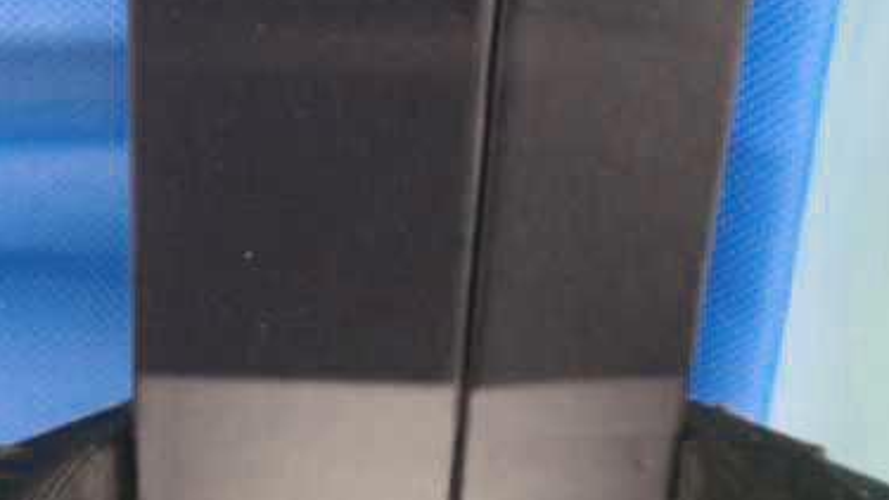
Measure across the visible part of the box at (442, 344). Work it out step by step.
Real size ≈ 5.1 cm
Edges: (136, 344), (693, 344)
Size in the image = 693 − 136 = 557 px
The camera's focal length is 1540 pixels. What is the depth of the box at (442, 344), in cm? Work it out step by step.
Depth = focal length × real size / size in the image = 1540 × 5.1 / 557 = 14.1 cm
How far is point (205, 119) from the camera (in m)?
0.129
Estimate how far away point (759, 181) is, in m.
0.221
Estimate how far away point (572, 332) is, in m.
0.139
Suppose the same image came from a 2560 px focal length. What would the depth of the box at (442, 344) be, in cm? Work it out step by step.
Depth = focal length × real size / size in the image = 2560 × 5.1 / 557 = 23.4 cm
